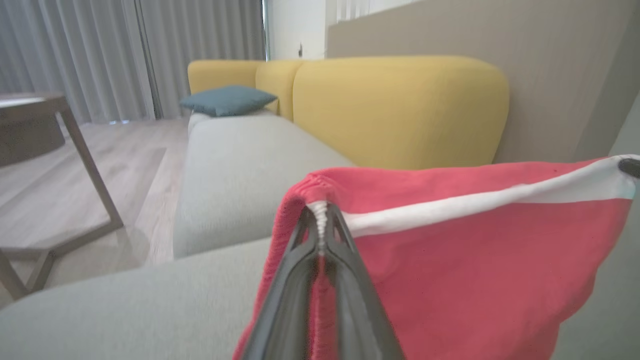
The teal pillow at [228, 99] is at a depth of 153 centimeters.
For point [172, 167] versus the garment at [449, 250], the deeper object is point [172, 167].
In camera coordinates, point [79, 101] has a depth of 275 centimeters.
Point [466, 153] has a depth from the camera of 66 centimeters.
